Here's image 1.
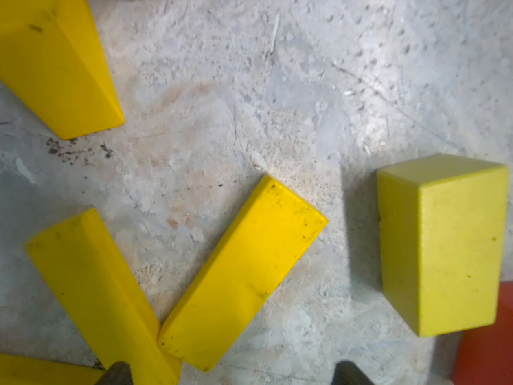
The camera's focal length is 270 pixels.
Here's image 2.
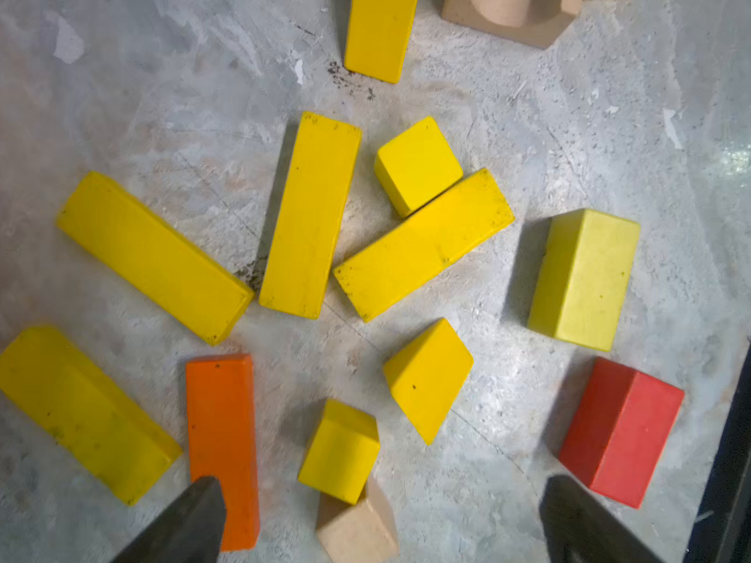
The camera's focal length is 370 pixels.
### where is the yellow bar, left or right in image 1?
Left

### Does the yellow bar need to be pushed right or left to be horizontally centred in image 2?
Right

